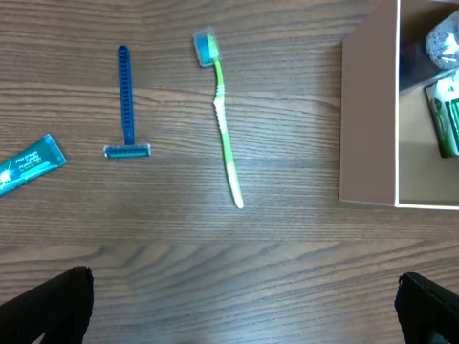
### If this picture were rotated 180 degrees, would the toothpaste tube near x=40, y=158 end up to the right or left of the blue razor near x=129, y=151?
Right

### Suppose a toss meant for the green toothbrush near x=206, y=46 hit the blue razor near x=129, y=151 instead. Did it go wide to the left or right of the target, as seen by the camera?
Left

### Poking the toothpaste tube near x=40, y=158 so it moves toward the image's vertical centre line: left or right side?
Left

